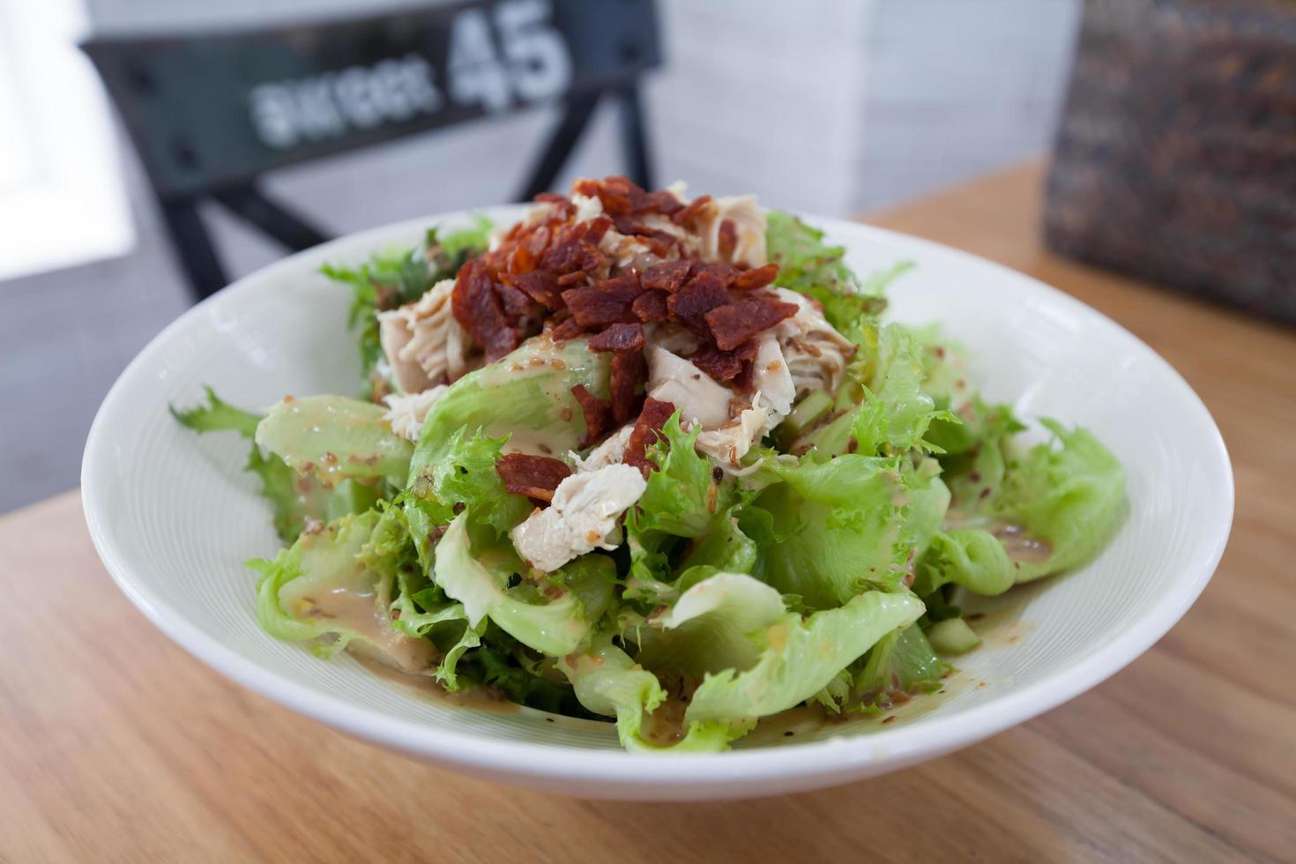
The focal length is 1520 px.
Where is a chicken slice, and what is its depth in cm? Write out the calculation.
Pixel: (578, 517)
Edges: (523, 557), (639, 473)
Apparent span = sqrt((639 - 523)^2 + (557 - 473)^2) = 143 px
Physical span ≈ 2.9 cm
Depth = focal length * physical span / apparent span = 1520 * 2.9 / 143 = 30.8 cm
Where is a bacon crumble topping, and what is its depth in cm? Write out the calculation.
Pixel: (620, 294)
Edges: (457, 281), (796, 309)
Apparent span = sqrt((796 - 457)^2 + (309 - 281)^2) = 340 px
Physical span ≈ 8.0 cm
Depth = focal length * physical span / apparent span = 1520 * 8.0 / 340 = 35.8 cm
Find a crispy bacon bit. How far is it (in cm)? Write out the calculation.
Pixel: (482, 309)
Edges: (464, 264), (501, 356)
Apparent span = sqrt((501 - 464)^2 + (356 - 264)^2) = 99 px
Physical span ≈ 2.3 cm
Depth = focal length * physical span / apparent span = 1520 * 2.3 / 99 = 35.3 cm
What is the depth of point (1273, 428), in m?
0.47
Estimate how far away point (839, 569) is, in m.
0.31
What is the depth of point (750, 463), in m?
0.33
